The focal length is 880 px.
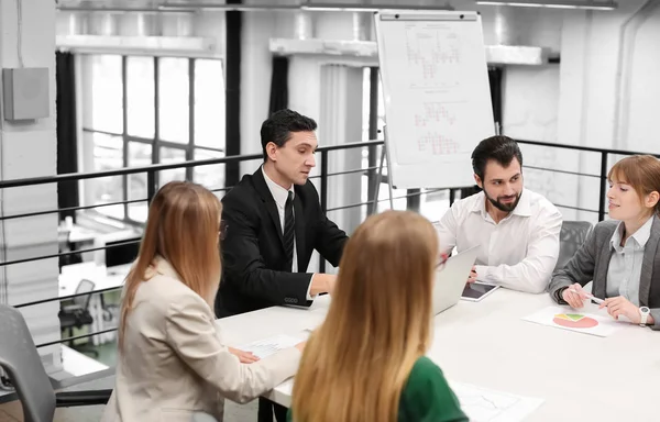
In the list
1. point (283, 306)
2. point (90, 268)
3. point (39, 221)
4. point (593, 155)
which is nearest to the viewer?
point (283, 306)

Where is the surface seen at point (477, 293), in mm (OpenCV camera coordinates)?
(478, 268, 2840)

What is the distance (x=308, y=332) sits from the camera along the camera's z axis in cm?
235

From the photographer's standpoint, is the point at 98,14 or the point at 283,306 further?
the point at 98,14

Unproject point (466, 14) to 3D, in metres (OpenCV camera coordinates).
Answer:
(0.69, -0.99, 4.45)

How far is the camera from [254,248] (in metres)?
2.76

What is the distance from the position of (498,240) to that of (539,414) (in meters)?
1.24

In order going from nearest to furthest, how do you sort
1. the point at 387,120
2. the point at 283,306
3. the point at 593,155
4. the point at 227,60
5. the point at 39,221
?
the point at 283,306
the point at 387,120
the point at 39,221
the point at 593,155
the point at 227,60

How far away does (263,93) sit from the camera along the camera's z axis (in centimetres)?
873

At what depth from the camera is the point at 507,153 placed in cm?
297

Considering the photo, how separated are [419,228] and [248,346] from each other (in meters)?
0.97

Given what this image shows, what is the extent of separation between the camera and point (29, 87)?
4.87 meters

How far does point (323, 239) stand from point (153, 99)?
740 cm

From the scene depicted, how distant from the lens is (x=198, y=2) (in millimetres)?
8359

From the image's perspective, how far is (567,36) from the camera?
20.9 feet

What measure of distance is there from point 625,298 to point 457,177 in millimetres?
1849

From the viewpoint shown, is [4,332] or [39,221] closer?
[4,332]

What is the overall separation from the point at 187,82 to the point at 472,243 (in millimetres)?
6920

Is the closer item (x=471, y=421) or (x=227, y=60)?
(x=471, y=421)

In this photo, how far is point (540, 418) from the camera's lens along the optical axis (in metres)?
1.89

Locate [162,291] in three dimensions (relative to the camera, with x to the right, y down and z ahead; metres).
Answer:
(-0.36, 0.17, 1.90)

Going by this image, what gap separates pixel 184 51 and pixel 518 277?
6.76m

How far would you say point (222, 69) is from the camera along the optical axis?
882cm
